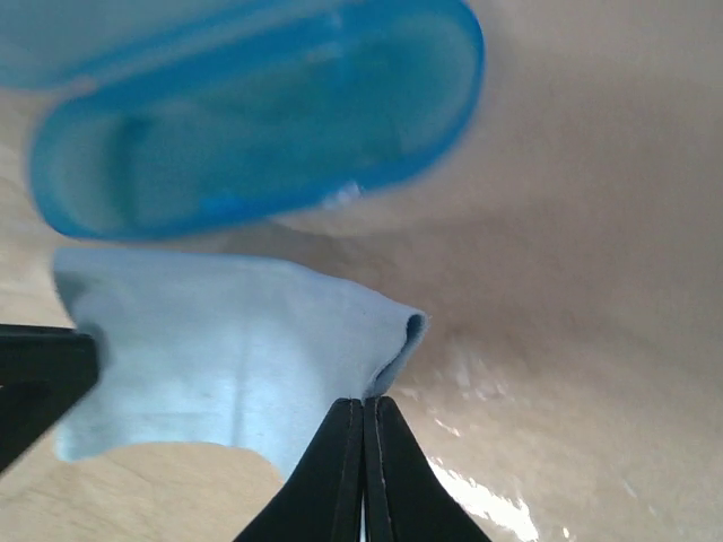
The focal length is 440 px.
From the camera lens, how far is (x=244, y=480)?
0.168m

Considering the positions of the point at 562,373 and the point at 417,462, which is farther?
the point at 562,373

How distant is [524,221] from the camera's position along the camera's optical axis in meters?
0.137

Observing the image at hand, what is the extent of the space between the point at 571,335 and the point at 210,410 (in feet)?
0.384

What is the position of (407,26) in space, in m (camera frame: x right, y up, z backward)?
(0.015, 0.079, -0.144)

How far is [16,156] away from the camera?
19.0 centimetres

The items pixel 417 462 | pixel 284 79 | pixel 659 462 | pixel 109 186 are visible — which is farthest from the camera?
pixel 109 186

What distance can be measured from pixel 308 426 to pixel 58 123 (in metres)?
0.162

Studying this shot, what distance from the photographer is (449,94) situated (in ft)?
0.464

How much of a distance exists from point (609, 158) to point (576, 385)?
0.228ft

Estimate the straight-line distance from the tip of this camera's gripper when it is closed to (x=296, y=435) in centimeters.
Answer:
5.3

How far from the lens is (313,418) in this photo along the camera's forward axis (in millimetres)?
134

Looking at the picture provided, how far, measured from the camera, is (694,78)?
0.124 meters

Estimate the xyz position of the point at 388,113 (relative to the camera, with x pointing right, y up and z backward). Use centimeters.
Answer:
(0.9, 5.2, -14.7)

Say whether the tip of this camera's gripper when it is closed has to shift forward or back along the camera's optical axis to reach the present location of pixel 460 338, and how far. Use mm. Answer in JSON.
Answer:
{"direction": "forward", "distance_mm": 49}

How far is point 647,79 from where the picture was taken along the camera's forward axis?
12.7 centimetres

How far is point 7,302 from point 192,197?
0.106 metres

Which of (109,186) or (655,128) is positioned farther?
(109,186)

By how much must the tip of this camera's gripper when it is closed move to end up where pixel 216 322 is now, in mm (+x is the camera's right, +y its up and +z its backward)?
(-45, 17, -40)

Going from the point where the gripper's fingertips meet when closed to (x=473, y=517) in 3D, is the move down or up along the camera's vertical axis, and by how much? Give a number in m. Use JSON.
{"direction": "down", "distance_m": 0.050}

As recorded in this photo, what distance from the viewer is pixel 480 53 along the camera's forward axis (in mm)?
139

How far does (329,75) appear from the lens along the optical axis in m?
0.151

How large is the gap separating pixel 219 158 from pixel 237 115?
17 millimetres

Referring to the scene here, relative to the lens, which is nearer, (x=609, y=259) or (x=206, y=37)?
(x=609, y=259)

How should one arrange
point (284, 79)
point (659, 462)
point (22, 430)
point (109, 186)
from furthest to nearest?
point (109, 186), point (284, 79), point (659, 462), point (22, 430)

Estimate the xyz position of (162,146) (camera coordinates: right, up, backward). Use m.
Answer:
(-0.077, 0.047, -0.170)
